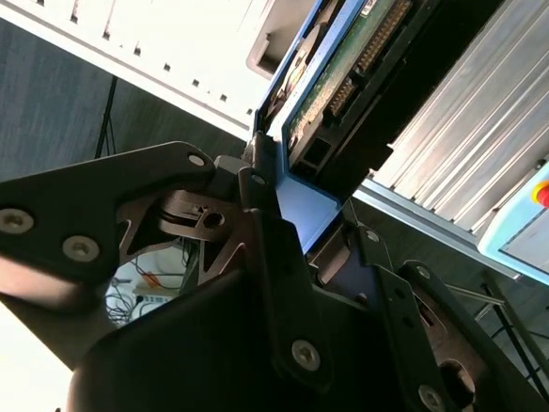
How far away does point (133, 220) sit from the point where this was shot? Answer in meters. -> 0.093 m.
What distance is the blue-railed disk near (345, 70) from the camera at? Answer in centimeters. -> 11.6 cm.
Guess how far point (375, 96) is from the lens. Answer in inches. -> 4.4 in.
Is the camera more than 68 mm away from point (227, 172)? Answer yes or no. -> Yes.
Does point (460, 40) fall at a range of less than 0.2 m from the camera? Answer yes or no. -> Yes.
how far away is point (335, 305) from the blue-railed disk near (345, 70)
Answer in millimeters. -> 72 mm.
